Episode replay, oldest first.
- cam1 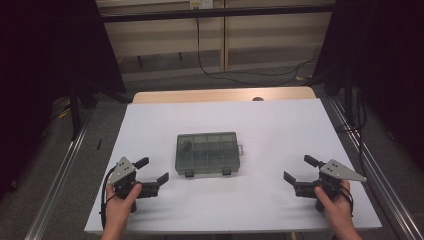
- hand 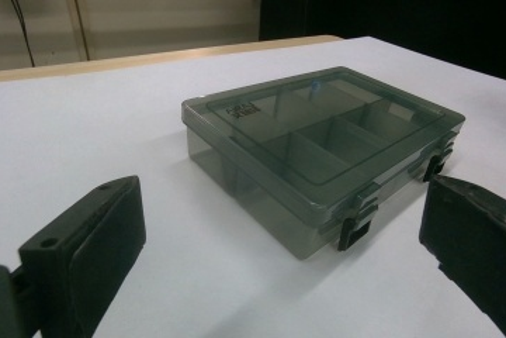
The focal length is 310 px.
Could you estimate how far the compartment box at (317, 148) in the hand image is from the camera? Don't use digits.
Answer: one hundred ninety-six millimetres
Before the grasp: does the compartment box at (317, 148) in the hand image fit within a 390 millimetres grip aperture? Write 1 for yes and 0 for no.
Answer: 1
